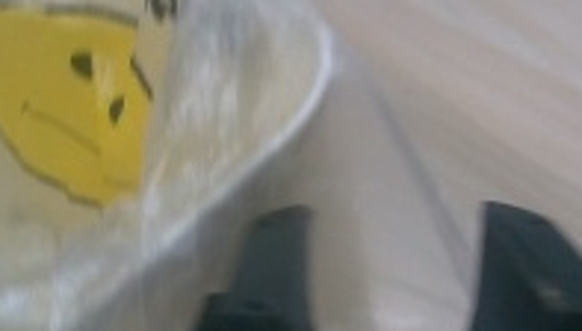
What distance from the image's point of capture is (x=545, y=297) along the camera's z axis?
7.3 centimetres

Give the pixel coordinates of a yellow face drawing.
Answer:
(57, 101)

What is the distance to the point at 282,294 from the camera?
7.6 cm

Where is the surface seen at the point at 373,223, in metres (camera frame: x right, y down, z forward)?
(0.034, 0.024, 0.263)

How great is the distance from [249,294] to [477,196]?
200 mm

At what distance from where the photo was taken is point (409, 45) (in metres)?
0.331

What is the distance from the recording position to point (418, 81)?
31.3 cm

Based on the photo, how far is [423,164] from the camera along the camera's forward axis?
277 millimetres

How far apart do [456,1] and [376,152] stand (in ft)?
0.370

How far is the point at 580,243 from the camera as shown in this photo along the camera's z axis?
0.233 meters

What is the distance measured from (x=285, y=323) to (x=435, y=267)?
0.181 metres

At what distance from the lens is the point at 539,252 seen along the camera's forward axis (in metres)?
0.083

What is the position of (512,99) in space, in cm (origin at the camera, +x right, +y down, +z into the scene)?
(10.2, -3.0, 29.0)

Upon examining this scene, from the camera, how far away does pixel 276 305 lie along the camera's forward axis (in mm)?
73
